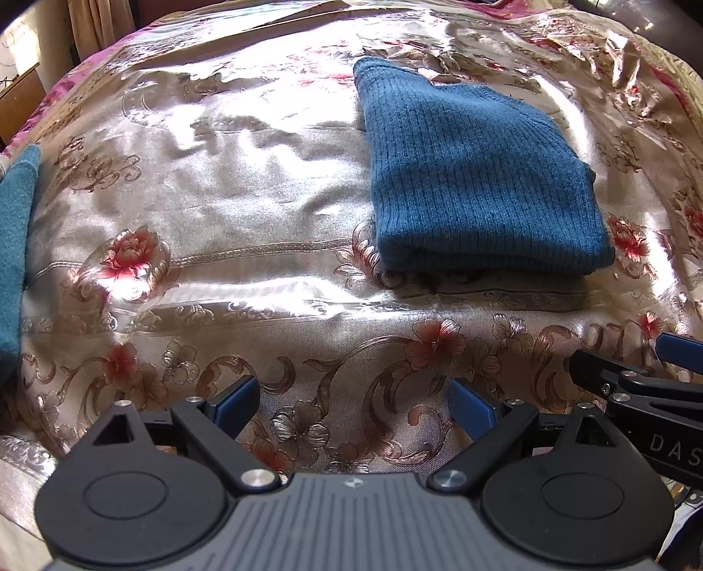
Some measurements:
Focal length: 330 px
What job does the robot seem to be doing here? It seems to be folding or handling knitted clothing on a bed.
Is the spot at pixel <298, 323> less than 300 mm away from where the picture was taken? yes
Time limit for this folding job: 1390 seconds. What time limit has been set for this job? The time limit is 1390 seconds.
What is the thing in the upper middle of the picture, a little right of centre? It is a folded blue ribbed knit garment or cloth.
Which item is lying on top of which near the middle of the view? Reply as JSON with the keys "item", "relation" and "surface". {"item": "folded blue knit fabric", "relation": "on", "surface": "shiny floral bedspread"}
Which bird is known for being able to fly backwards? The hummingbird
